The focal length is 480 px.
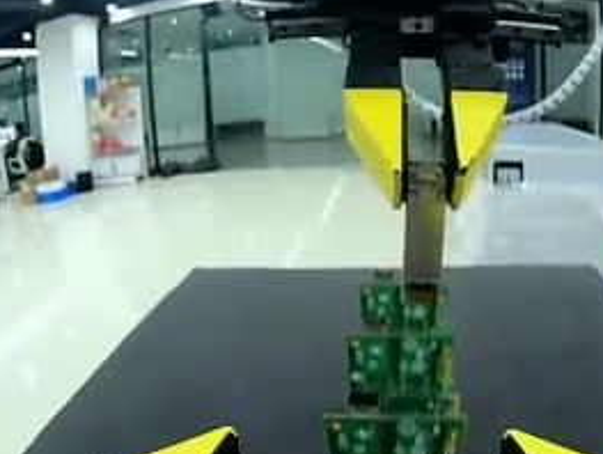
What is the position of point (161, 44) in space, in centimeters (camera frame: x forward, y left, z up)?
(582.4, 188.4, 236.1)

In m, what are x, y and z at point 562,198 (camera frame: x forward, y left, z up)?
(2.235, -1.340, 0.165)

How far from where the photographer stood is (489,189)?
2.297 m

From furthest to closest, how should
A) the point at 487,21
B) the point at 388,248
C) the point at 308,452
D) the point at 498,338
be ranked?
the point at 388,248
the point at 498,338
the point at 308,452
the point at 487,21

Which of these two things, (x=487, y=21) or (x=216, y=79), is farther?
(x=216, y=79)

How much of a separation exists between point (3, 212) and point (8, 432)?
484.1 centimetres

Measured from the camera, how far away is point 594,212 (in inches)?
87.51

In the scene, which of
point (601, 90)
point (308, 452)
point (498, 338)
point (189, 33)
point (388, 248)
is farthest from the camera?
point (189, 33)

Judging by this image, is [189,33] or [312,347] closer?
[312,347]

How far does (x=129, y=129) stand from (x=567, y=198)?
525.2 cm

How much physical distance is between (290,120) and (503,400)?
5539 millimetres

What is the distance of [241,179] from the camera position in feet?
19.072

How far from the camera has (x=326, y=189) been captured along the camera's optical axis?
498.6 cm

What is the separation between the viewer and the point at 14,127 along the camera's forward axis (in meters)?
5.992

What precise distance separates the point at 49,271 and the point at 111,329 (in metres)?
1.295

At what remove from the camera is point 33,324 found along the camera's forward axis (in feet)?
8.201

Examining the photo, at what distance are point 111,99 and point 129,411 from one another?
613.3cm

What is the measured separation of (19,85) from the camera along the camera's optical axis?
5954 millimetres

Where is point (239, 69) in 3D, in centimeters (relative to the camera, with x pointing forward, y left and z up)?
(573.3, 80.6, 193.0)

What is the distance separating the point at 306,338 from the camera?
0.587 metres

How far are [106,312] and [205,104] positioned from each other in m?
3.857

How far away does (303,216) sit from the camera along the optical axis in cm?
410.3
